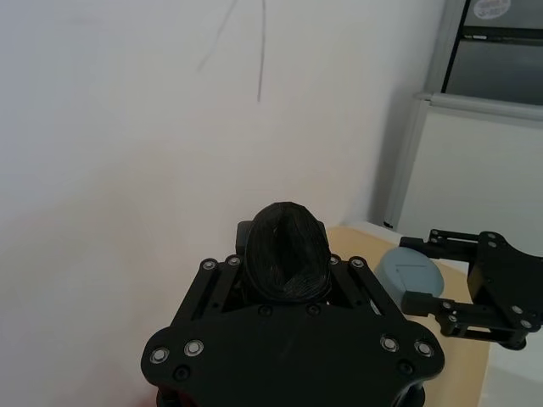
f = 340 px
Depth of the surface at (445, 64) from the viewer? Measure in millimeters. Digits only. 742
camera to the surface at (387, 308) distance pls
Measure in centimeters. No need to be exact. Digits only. 13
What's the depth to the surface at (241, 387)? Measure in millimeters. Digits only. 96
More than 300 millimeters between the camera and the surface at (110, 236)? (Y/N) N
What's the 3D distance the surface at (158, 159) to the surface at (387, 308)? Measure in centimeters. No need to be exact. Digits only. 20
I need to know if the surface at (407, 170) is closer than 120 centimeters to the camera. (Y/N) Y
